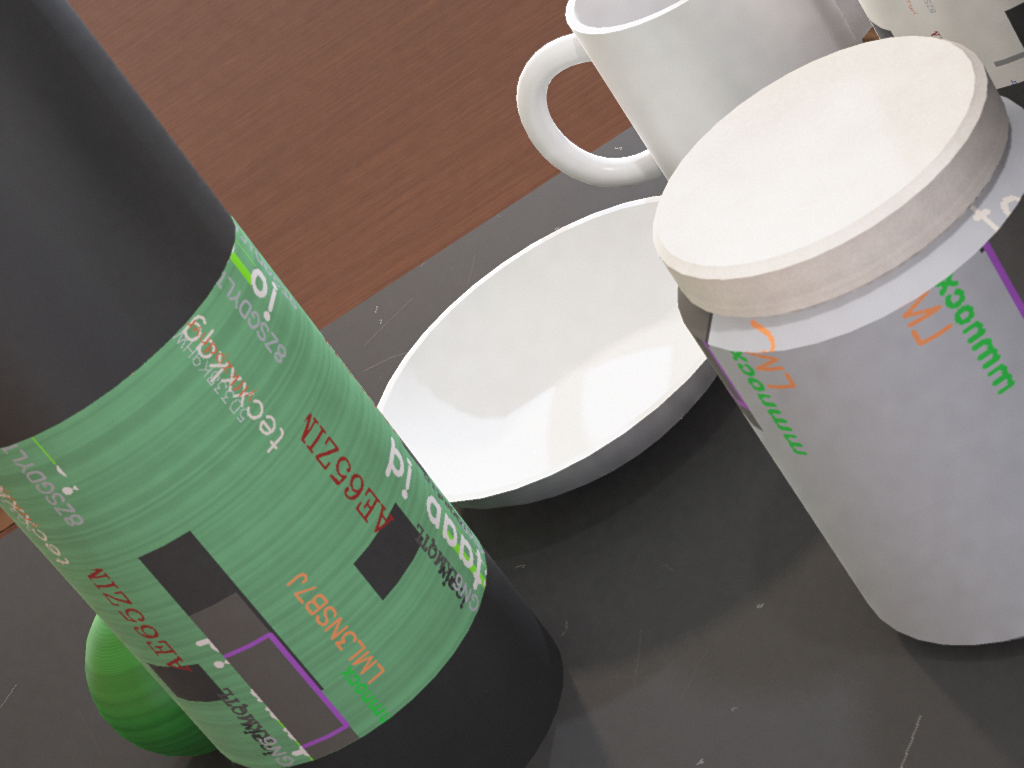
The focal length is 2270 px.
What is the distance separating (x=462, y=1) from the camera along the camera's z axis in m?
3.347

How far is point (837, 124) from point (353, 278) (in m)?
2.337

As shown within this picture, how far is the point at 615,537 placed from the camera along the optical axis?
647mm

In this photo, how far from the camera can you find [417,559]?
566 mm

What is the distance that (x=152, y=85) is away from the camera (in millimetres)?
3849

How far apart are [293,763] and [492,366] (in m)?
0.201

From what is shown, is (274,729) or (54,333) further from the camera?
(274,729)

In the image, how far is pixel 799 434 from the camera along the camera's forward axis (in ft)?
1.639

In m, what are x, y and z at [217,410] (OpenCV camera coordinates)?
(-0.068, 0.006, 0.525)

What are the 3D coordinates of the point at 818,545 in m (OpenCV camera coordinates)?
(0.080, 0.042, 0.593)

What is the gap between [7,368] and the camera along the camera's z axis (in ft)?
1.661

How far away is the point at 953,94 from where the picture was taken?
481 millimetres

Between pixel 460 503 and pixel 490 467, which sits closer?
pixel 460 503

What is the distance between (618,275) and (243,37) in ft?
10.261

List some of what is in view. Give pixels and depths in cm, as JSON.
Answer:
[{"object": "jar", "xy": [875, 316], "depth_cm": 47.0}]

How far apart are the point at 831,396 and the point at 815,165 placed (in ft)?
0.165

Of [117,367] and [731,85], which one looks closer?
[117,367]

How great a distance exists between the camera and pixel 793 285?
47.2 centimetres
